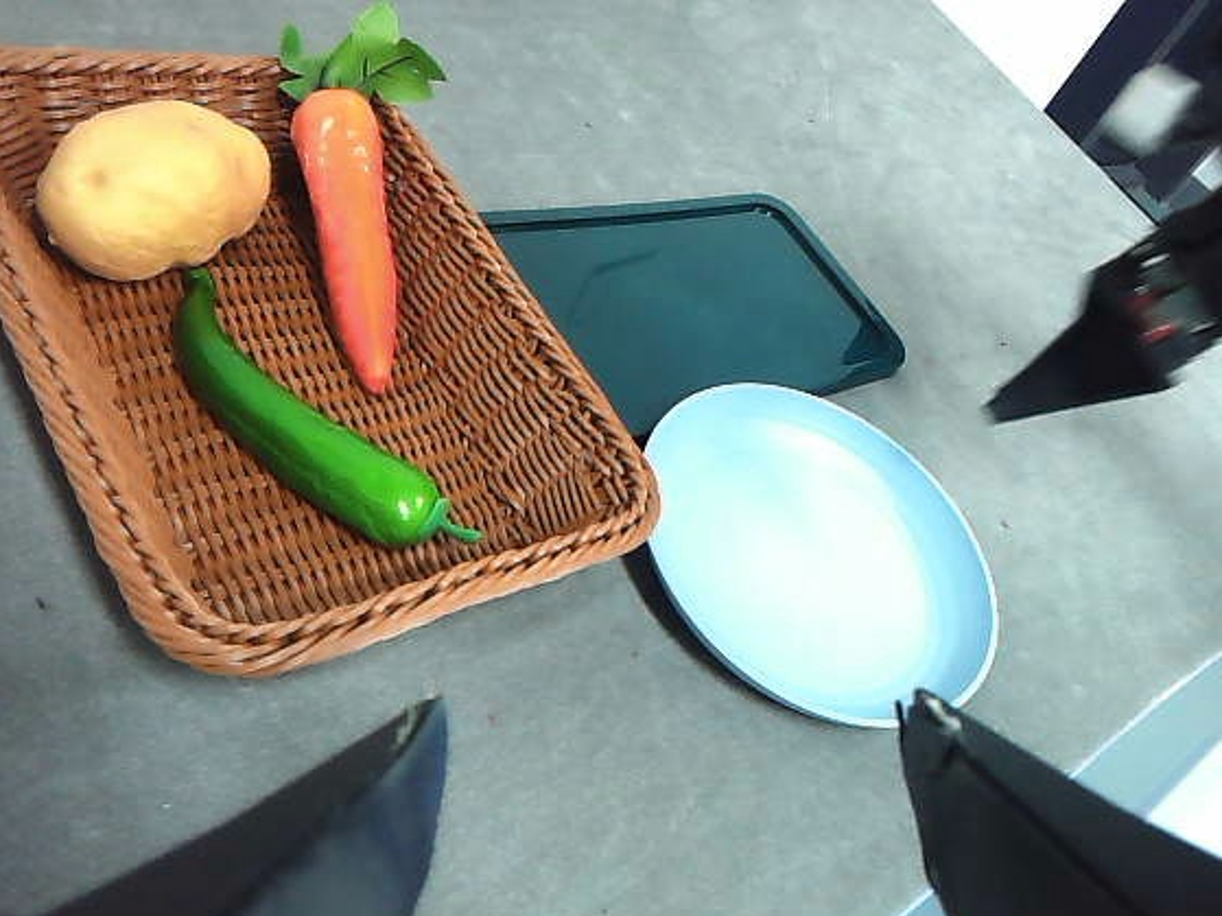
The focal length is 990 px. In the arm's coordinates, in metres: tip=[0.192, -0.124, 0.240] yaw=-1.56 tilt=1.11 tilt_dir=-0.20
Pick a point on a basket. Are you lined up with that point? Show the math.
Basket: pixel (156, 586)
Spot straight below the gripper: below the picture
Gap right in the picture ≈ -0.098 m
Gap up in the picture ≈ 0.111 m
Picture right, in the arm's axes = (cos(yaw), sin(yaw)) = (cos(-1.56), sin(-1.56)) = (0.011, -1.000)
Picture up, in the arm's axes = (-sin(yaw), cos(yaw)) = (1.000, 0.011)
Move = gap right × picture right + gap up × picture up = -0.098 × (0.011, -1.000) + 0.111 × (1.000, 0.011) = (0.110, 0.099) m
Goal = tip + move = (0.192, -0.124) + (0.110, 0.099) = (0.302, -0.025) m
Length of the move = √(0.110² + 0.099²) = 0.148 m
Lined up (within 0.02 m)? 0.148 ≥ 0.02, so no
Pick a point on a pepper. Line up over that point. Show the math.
Pepper: pixel (302, 438)
Spot straight below the gripper: below the picture
Gap right in the picture ≈ -0.076 m
Gap up in the picture ≈ 0.201 m
Picture right, in the arm's axes = (cos(yaw), sin(yaw)) = (cos(-1.56), sin(-1.56)) = (0.011, -1.000)
Picture up, in the arm's axes = (-sin(yaw), cos(yaw)) = (1.000, 0.011)
Move = gap right × picture right + gap up × picture up = -0.076 × (0.011, -1.000) + 0.201 × (1.000, 0.011) = (0.200, 0.078) m
Goal = tip + move = (0.192, -0.124) + (0.200, 0.078) = (0.392, -0.046) m
Length of the move = √(0.200² + 0.078²) = 0.215 m
Lined up before the move (within 0.02 m)? 0.215 ≥ 0.02, so no
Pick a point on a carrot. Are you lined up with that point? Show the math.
Carrot: pixel (350, 208)
Spot straight below the gripper: below the picture
Gap right in the picture ≈ -0.086 m
Gap up in the picture ≈ 0.320 m
Picture right, in the arm's axes = (cos(yaw), sin(yaw)) = (cos(-1.56), sin(-1.56)) = (0.011, -1.000)
Picture up, in the arm's axes = (-sin(yaw), cos(yaw)) = (1.000, 0.011)
Move = gap right × picture right + gap up × picture up = -0.086 × (0.011, -1.000) + 0.320 × (1.000, 0.011) = (0.319, 0.090) m
Goal = tip + move = (0.192, -0.124) + (0.319, 0.090) = (0.511, -0.034) m
Length of the move = √(0.319² + 0.090²) = 0.331 m
Lined up (within 0.02 m)? 0.331 ≥ 0.02, so no
